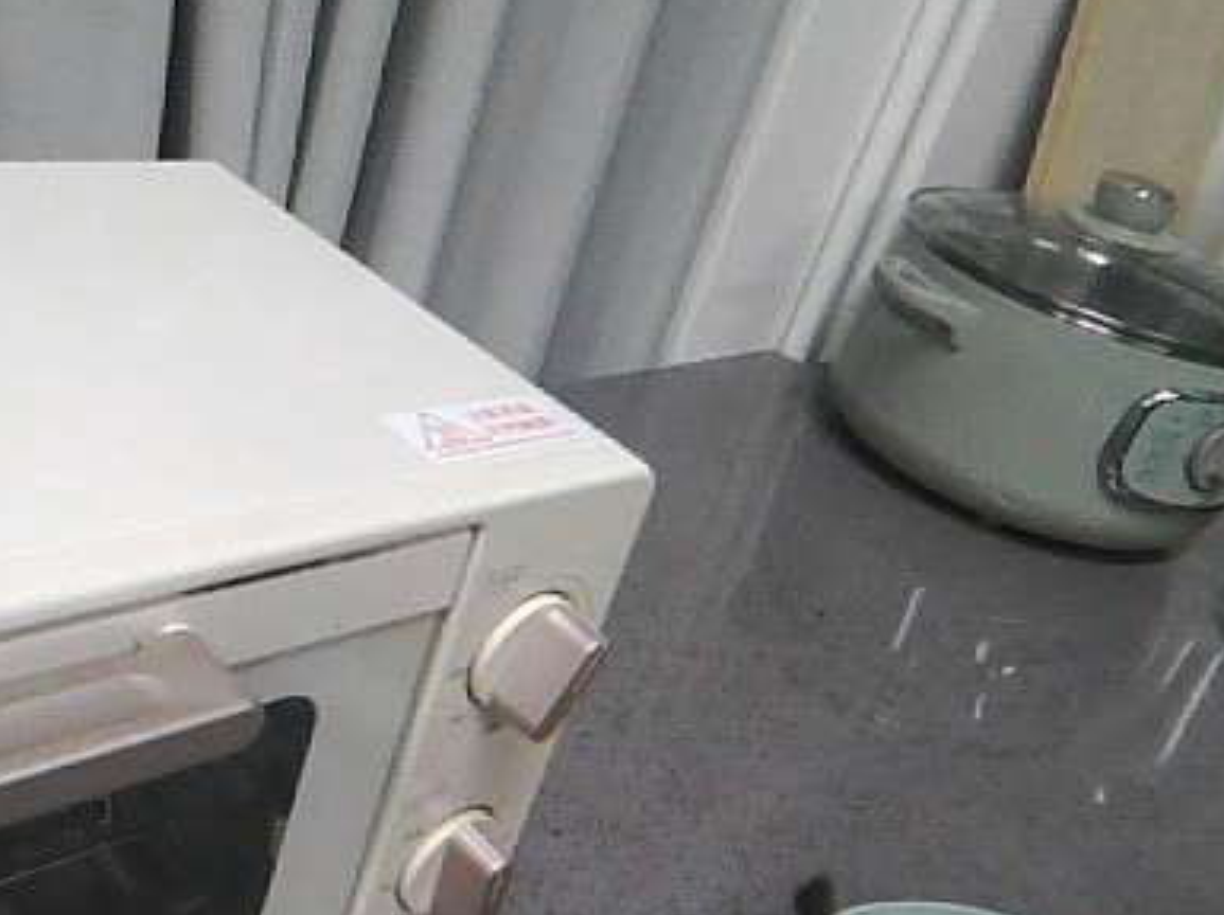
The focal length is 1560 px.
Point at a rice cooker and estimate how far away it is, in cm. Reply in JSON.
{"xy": [1072, 373], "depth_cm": 85.2}
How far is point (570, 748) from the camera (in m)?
0.625
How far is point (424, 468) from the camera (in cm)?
37.1
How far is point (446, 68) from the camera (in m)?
0.799
